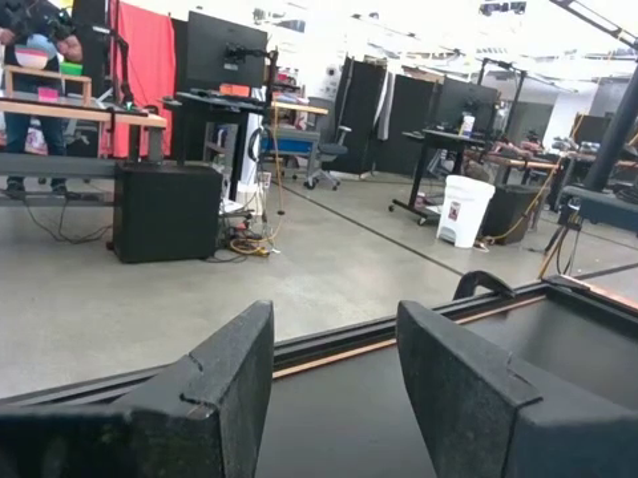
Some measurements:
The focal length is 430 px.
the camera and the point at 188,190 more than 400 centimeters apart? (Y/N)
N
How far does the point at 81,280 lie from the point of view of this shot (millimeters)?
Looks like 2240 millimeters.
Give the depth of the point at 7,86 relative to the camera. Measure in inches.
The depth is 79.5 inches.
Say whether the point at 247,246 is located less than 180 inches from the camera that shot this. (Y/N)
Y
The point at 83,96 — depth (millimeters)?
2223 millimeters.
